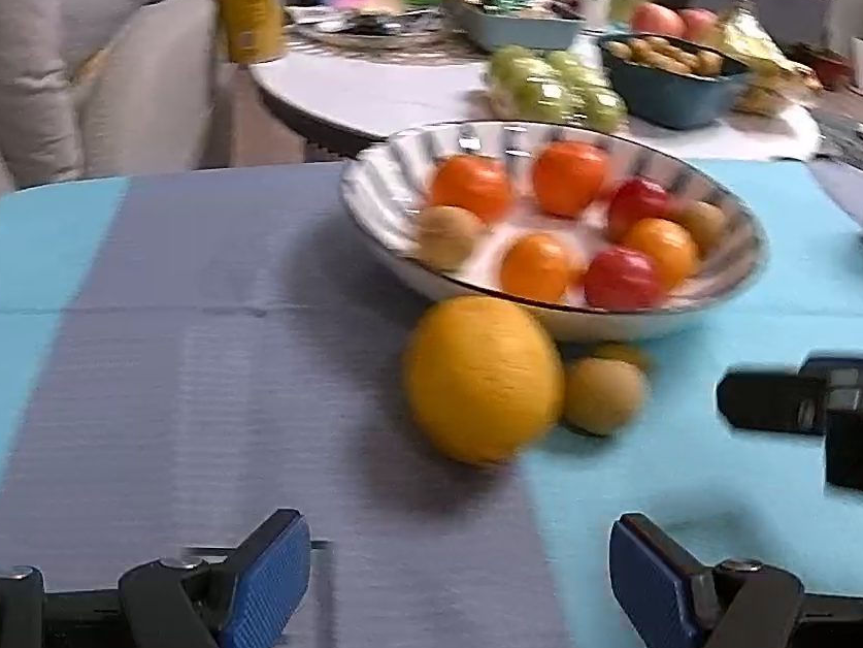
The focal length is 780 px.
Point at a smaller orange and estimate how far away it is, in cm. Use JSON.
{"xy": [663, 240], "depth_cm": 30.7}
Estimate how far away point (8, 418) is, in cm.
23.3
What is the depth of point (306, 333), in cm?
28.7
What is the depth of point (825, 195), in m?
0.460
